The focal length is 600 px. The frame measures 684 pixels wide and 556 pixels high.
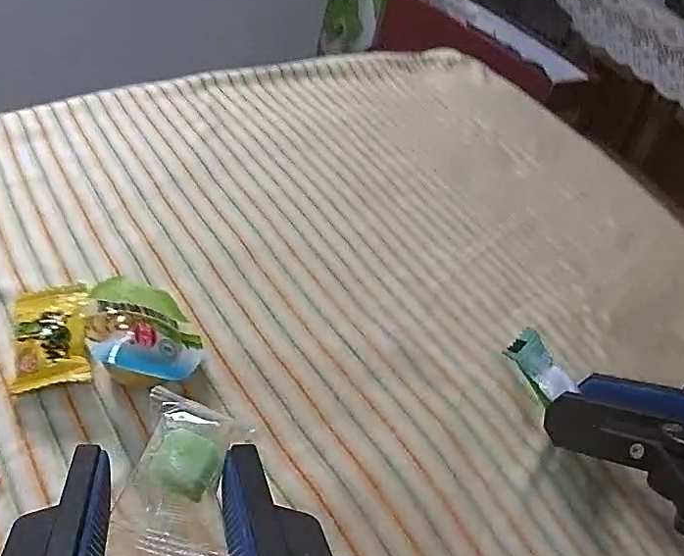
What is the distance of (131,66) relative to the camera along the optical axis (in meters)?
0.778

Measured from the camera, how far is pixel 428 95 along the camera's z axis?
1.348 ft

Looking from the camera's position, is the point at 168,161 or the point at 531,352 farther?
the point at 168,161

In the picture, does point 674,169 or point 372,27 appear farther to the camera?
point 674,169

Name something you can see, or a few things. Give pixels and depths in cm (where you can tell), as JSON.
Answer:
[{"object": "striped blanket", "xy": [374, 245], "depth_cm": 27.6}, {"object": "jelly cup", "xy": [144, 333], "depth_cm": 18.0}, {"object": "clear wrapper", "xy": [178, 490]}, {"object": "yellow packet", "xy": [48, 343], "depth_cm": 17.6}]

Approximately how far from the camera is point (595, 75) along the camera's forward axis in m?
0.876

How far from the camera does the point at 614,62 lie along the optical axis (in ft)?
3.686

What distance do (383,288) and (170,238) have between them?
92mm

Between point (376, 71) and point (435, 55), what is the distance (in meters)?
0.085

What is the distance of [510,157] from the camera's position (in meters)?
0.384

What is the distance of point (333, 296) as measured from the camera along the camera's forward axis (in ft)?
0.803

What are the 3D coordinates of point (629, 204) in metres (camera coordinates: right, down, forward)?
(0.207, -0.052, 0.390)

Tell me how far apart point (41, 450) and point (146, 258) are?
9.3 centimetres

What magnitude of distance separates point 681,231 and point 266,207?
1.015 feet

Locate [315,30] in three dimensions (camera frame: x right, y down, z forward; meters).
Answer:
(-0.027, -0.420, 0.977)

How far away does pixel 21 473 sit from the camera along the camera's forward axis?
0.495 ft

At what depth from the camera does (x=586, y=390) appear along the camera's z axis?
208 millimetres

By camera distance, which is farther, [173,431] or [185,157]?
[185,157]
